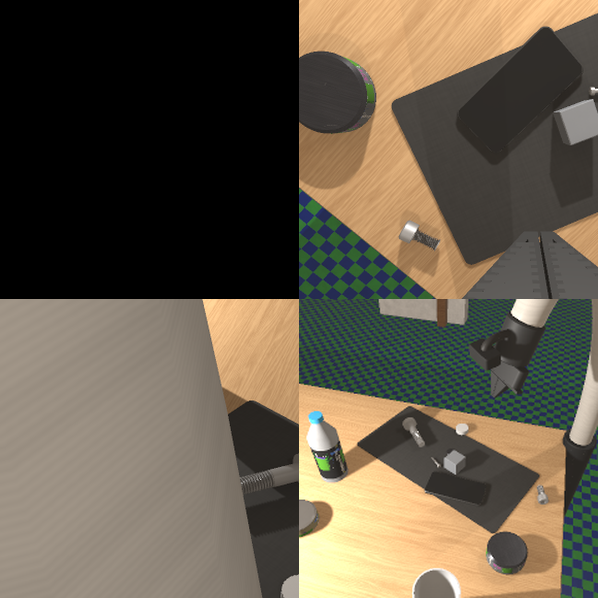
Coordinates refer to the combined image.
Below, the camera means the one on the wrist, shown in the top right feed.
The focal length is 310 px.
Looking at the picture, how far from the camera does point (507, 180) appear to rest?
371 millimetres

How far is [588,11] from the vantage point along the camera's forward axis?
0.34 m

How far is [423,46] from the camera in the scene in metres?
0.37

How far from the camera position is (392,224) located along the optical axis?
401 mm

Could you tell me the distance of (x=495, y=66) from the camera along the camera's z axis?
14.19 inches

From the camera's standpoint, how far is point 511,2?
35.3 cm

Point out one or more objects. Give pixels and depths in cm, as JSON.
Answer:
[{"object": "can", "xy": [329, 93], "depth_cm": 35.8}, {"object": "cube", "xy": [578, 122], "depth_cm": 31.5}]

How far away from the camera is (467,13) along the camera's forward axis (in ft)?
1.19

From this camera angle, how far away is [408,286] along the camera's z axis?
1126 millimetres
